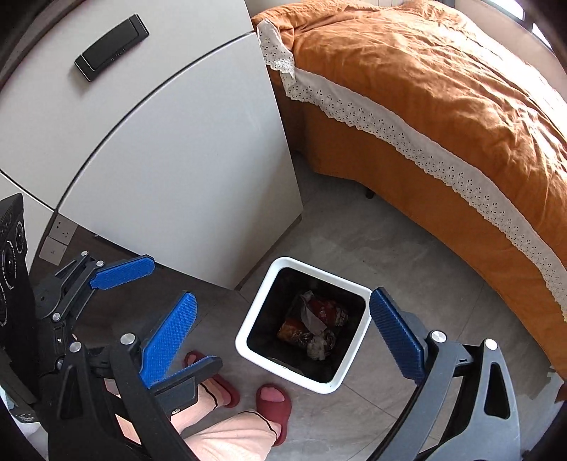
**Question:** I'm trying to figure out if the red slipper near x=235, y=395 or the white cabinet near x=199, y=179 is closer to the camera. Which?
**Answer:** The white cabinet.

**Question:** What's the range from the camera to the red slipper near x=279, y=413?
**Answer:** 47.1 cm.

